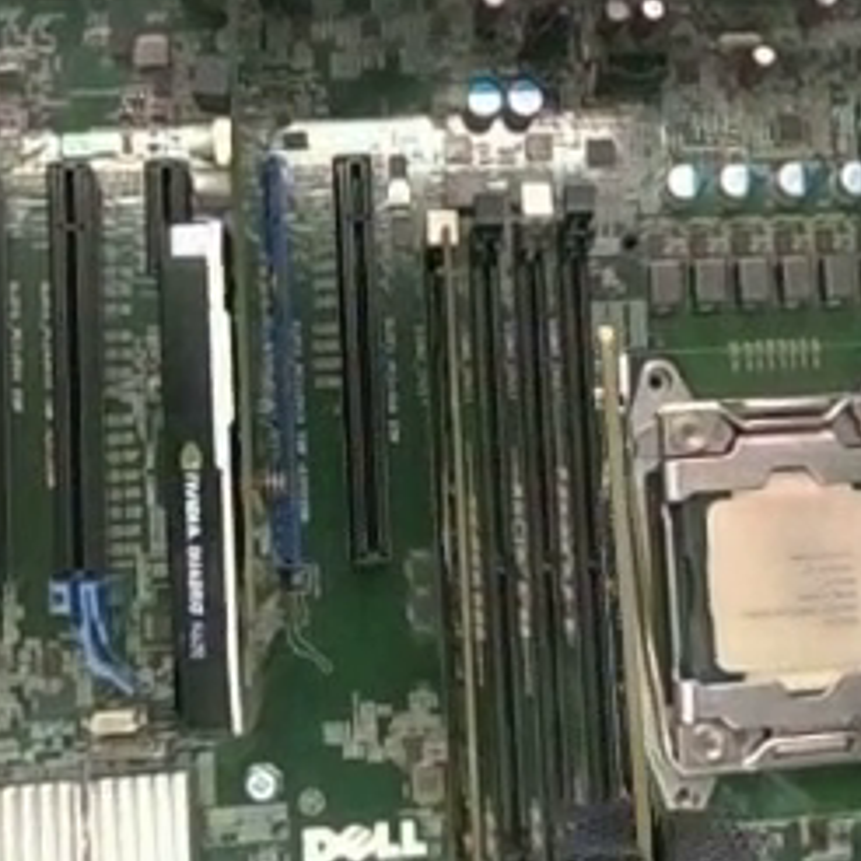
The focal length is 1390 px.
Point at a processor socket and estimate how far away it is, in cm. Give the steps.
Position in the image: (803, 645)
Edge pixels: (790, 402), (813, 765)
Apparent size = √((813 - 790)² + (765 - 402)²) = 364 px
Real size ≈ 8.2 cm
Distance from the camera = focal length × real size / apparent size = 1390 × 8.2 / 364 = 31.3 cm
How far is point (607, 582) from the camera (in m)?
0.312
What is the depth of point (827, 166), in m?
0.332
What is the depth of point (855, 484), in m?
0.319
